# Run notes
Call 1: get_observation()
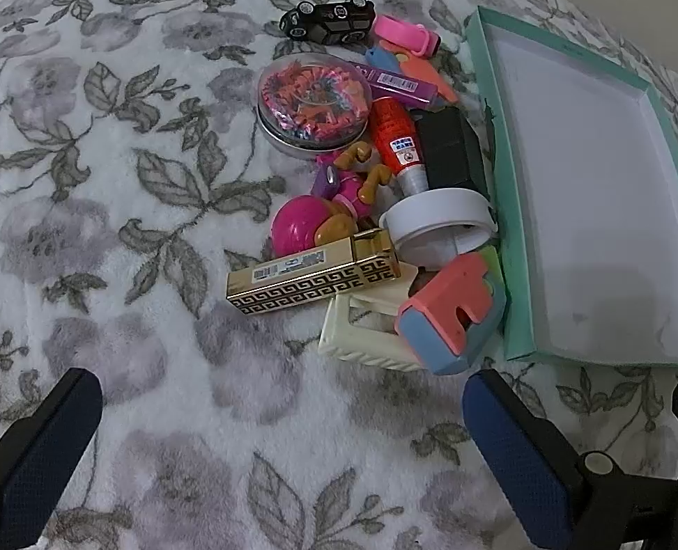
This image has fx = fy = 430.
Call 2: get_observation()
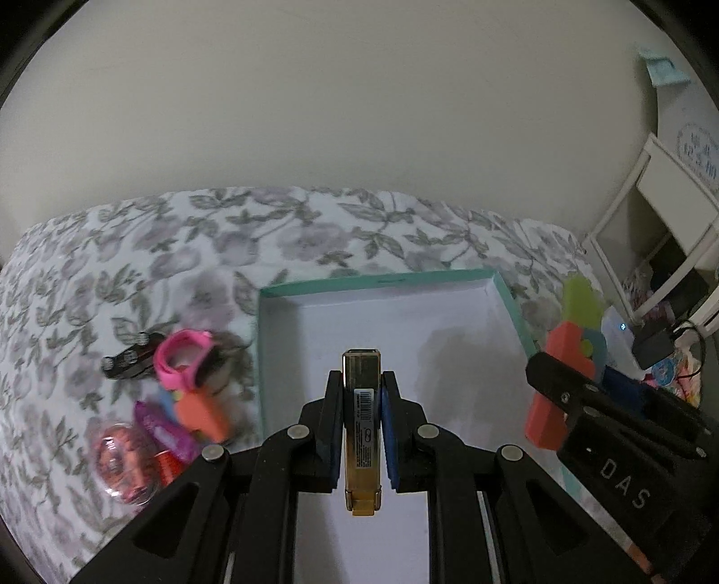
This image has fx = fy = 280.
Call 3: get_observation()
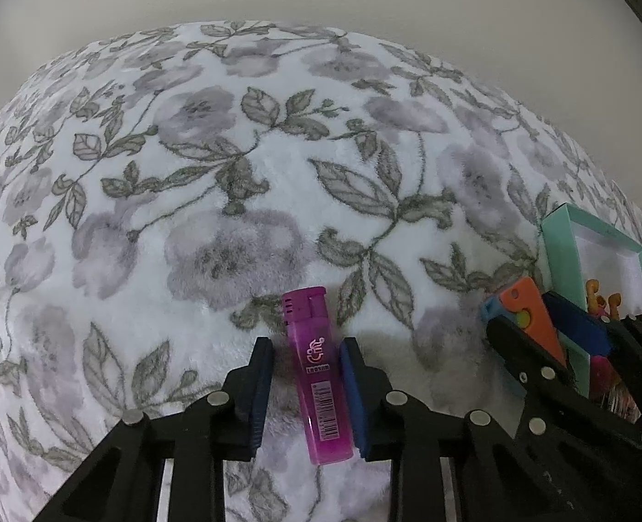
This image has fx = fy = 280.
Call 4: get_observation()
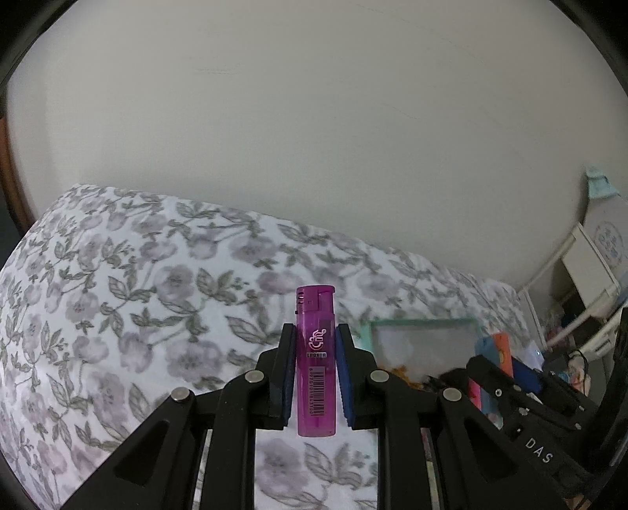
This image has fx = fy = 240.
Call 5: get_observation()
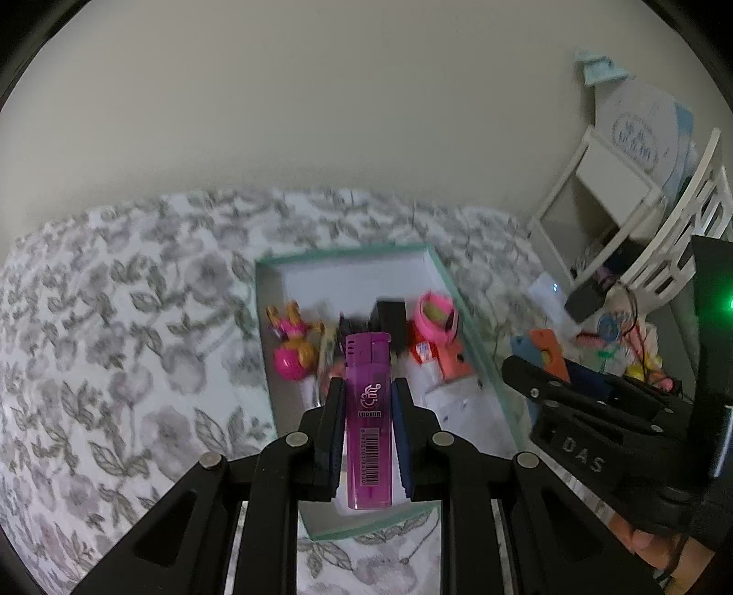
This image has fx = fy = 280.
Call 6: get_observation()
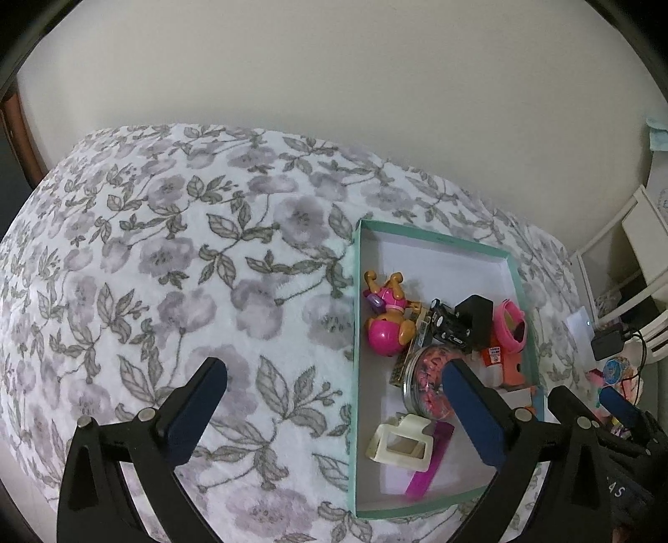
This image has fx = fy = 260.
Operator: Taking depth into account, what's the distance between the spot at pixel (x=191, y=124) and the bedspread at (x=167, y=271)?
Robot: 34.5 cm
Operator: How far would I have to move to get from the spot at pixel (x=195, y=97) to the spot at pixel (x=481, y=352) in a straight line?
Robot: 63.0 cm
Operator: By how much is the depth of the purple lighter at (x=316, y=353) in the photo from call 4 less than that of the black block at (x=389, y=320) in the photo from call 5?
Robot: 17.1 cm
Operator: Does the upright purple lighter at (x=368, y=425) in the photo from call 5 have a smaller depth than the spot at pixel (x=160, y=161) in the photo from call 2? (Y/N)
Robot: Y
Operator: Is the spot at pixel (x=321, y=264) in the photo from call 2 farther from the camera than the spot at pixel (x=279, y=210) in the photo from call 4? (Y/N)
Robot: N
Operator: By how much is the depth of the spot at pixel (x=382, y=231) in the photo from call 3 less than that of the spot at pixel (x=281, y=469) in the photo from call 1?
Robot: 3.7 cm
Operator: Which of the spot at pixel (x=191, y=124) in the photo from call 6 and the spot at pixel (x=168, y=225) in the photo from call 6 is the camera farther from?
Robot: The spot at pixel (x=191, y=124) in the photo from call 6
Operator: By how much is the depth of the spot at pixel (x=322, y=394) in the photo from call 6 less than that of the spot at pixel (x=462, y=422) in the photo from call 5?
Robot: 6.7 cm
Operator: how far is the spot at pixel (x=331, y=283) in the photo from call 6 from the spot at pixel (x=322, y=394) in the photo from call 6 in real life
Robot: 11.1 cm
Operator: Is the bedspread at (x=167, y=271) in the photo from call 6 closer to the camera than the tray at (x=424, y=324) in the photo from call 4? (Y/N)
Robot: Y
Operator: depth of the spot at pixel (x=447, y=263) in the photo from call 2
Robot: 29.2 cm
